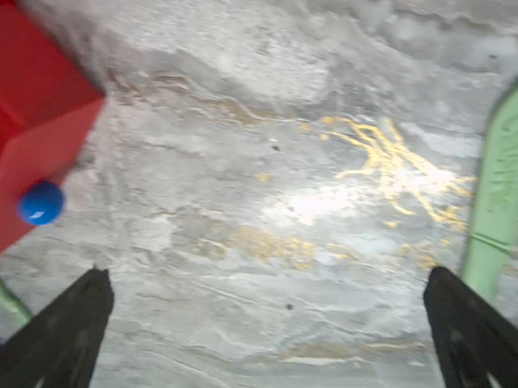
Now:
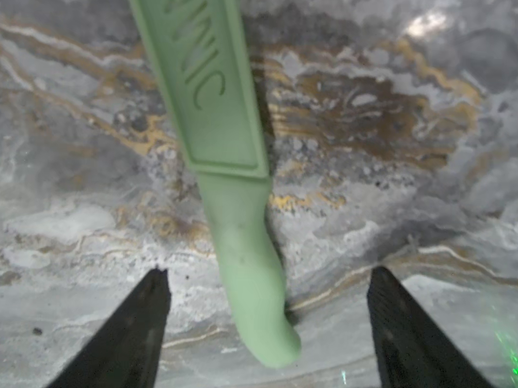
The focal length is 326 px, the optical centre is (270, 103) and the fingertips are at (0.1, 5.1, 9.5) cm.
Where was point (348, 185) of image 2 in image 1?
out of view
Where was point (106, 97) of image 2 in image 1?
[434, 192]
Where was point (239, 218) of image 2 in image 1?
[484, 268]
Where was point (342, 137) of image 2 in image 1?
out of view
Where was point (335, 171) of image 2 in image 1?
out of view
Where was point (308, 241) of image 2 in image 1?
[510, 296]
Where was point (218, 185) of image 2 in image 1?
[482, 247]
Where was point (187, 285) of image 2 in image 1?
[416, 303]
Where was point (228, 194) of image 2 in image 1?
[486, 253]
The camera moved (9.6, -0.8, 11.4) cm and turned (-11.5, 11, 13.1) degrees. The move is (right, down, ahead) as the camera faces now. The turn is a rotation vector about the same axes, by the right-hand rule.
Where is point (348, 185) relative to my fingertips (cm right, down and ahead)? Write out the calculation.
Match in image 1: out of view, so can't triangulate
Depth ≈ 8.5 cm
Right of the camera = (x − centre x) × depth / focal length = (348 − 270) × 8.5 / 326 = 2.0 cm
Down from the camera = (y − centre y) × depth / focal length = (185 − 103) × 8.5 / 326 = 2.1 cm
Offset = (right, down, depth) − fingertips = (2.0, 2.1, 8.5) − (0.1, 5.1, 9.5) = (1.9, -3.0, -1.0) cm
Is that point where the fingertips would close? no
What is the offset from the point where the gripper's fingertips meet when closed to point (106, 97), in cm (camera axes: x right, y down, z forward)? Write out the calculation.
Match in image 1: (434, 192)
Lens distortion: small
Corrected for the turn = (434, 192) rotated by (11.5, -11, -13.1) degrees = (366, 92)
Shift in x = 366 − 106 = 260 px
Pixels from centre = 366 − 270 = 96 px
Depth = (focal length × move right − pixels from centre × move ahead) / shift = (326 × 9.6 − 96 × 11.4) / 260 = (3129.6 − 1094.4) / 260 = 2035.2 / 260 = 7.8 cm
Right of the camera = (x − centre x) × depth / focal length = (106 − 270) × 7.8 / 326 = -3.9 cm
Down from the camera = (y − centre y) × depth / focal length = (97 − 103) × 7.8 / 326 = -0.1 cm
Offset = (right, down, depth) − fingertips = (-3.9, -0.1, 7.8) − (0.1, 5.1, 9.5) = (-4.0, -5.2, -1.7) cm
Is that point where the fingertips would close? no
